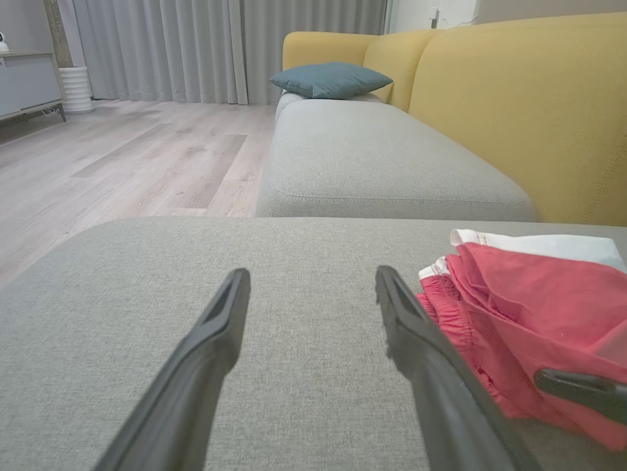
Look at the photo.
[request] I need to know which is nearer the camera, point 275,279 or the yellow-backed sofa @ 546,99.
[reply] point 275,279
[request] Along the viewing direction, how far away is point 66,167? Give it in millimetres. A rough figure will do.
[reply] 1582 millimetres
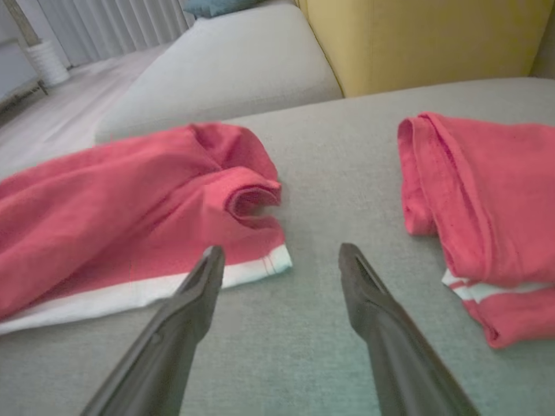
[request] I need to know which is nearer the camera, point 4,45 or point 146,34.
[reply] point 4,45
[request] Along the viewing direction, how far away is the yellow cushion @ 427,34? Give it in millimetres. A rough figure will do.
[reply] 446 millimetres
